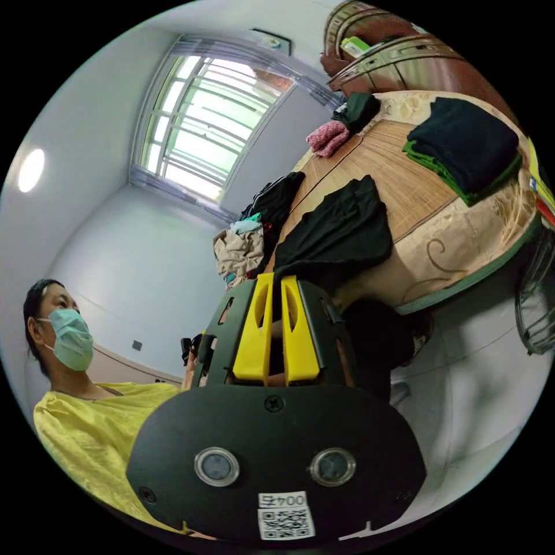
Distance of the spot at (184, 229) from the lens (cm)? about 274.9 centimeters
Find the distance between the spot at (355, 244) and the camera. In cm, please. about 48.6 centimeters
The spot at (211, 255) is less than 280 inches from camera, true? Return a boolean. true
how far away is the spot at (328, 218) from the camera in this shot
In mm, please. about 664 millimeters
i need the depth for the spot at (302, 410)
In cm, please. about 4.3 centimeters
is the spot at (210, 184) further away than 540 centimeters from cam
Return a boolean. false
